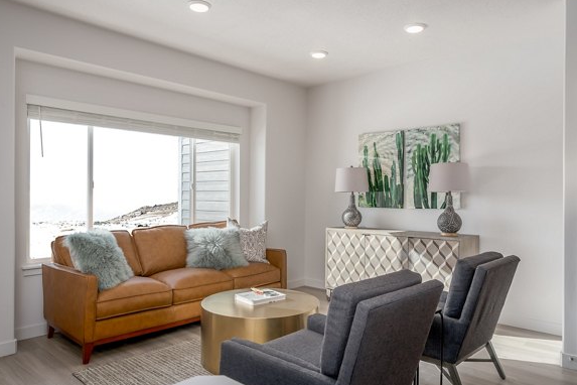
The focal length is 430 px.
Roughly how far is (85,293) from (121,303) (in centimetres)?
29

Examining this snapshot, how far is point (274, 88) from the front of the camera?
531 centimetres

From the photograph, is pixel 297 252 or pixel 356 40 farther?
pixel 297 252

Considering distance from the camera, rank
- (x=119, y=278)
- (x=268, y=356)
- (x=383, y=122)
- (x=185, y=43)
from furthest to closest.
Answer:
1. (x=383, y=122)
2. (x=185, y=43)
3. (x=119, y=278)
4. (x=268, y=356)

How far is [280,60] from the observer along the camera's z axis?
4596 mm

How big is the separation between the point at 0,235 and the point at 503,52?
14.8ft

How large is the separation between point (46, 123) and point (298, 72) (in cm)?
264

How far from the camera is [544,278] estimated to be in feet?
12.5

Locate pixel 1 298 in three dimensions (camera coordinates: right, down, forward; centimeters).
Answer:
(-212, 78, 323)

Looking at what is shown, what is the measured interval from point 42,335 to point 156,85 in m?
2.49

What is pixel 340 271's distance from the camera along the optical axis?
186 inches

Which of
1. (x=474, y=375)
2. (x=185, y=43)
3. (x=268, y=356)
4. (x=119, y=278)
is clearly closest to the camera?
(x=268, y=356)

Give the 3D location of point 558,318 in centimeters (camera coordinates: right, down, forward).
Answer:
(232, 109, 373)

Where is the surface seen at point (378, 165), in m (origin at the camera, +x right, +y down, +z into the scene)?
(1.02, -0.30, 4.92)

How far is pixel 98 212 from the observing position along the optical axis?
4.21 meters

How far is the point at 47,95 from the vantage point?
12.2 ft

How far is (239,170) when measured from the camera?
5332 millimetres

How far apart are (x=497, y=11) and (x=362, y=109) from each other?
2022mm

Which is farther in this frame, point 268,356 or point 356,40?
point 356,40

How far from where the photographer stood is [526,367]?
3.04 meters

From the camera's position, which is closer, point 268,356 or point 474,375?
point 268,356

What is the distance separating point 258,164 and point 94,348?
8.94 feet

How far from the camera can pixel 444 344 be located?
7.90 feet
